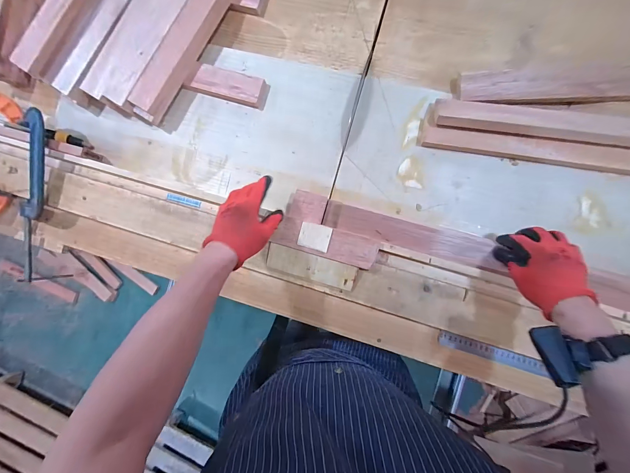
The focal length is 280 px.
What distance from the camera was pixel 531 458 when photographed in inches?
46.10

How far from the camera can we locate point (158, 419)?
11.55 inches

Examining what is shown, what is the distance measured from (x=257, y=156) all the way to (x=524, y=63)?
0.561 meters

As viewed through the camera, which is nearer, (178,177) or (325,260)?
(325,260)

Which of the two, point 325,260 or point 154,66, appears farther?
point 154,66

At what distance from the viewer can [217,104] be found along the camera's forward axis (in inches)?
24.97

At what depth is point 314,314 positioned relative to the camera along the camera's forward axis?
1.982 feet

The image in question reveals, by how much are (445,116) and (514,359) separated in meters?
0.482

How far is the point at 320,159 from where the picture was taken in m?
0.608

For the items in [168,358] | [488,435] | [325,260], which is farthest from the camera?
[488,435]

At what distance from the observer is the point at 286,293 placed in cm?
61.4

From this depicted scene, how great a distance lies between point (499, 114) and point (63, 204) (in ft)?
3.048

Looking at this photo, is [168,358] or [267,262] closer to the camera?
[168,358]

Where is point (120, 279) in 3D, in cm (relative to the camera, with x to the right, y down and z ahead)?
(-102.4, 22.5, 149.1)

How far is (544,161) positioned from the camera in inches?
21.40

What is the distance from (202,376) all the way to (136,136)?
1249mm

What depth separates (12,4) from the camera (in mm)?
664

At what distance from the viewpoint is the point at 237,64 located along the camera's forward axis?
0.629m

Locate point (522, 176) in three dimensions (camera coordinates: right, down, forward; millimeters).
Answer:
(408, -117, 555)

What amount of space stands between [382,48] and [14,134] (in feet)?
2.884

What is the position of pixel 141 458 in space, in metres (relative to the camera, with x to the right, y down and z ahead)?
(-0.165, 0.211, 0.269)

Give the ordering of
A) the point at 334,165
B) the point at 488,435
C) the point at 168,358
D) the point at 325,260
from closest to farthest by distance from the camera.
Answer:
the point at 168,358
the point at 325,260
the point at 334,165
the point at 488,435

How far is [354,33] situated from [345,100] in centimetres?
15.1
